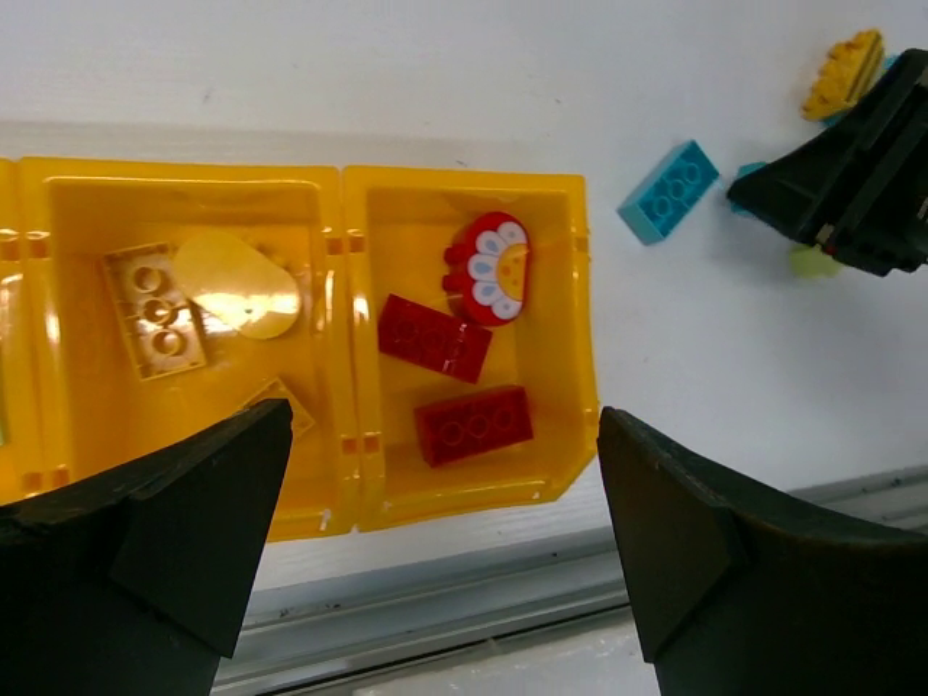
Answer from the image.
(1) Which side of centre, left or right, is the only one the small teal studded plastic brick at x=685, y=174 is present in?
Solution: right
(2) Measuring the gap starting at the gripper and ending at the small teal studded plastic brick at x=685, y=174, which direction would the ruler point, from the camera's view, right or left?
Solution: right
